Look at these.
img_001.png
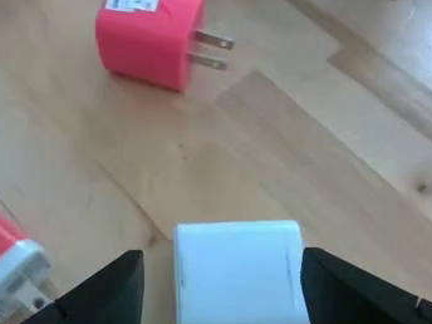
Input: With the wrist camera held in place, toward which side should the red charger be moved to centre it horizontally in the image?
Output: right
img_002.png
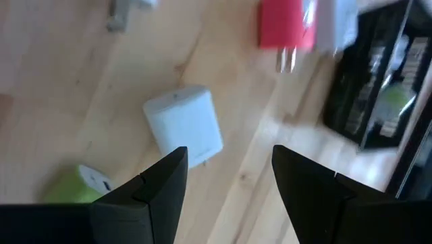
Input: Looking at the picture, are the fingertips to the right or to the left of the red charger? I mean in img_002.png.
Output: left
